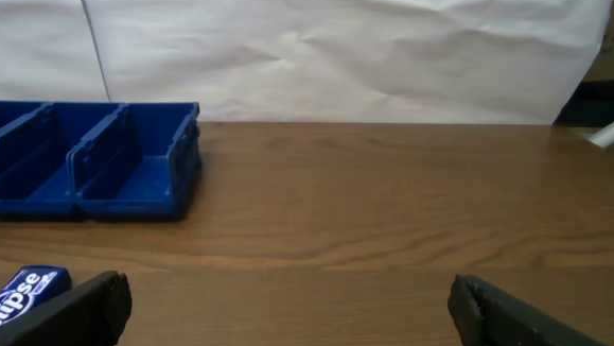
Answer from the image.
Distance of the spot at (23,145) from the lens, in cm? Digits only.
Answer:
38.0
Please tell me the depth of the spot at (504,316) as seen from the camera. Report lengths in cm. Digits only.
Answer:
7.6
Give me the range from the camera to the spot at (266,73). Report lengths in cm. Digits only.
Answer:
55.4
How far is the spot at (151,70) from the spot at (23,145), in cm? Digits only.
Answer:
21.8
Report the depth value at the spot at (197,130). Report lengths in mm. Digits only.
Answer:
439
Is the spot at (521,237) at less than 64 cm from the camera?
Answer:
Yes.
